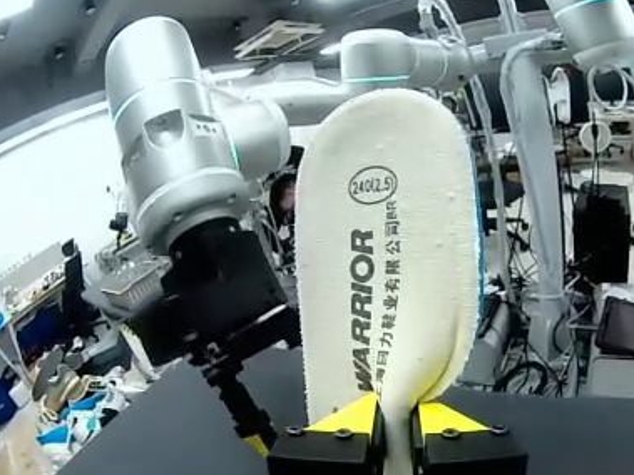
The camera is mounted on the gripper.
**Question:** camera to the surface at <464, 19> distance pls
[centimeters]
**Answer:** That's 426.4 cm.

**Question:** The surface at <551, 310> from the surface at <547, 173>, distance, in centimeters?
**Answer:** About 48.7 cm apart.

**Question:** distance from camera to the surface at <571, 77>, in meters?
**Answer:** It's roughly 0.740 m from the lens.

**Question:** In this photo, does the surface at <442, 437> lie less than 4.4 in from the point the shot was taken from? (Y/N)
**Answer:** Y.

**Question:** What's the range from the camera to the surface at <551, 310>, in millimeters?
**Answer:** I'd say 987 mm.

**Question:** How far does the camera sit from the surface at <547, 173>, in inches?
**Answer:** 33.0 in from the camera.

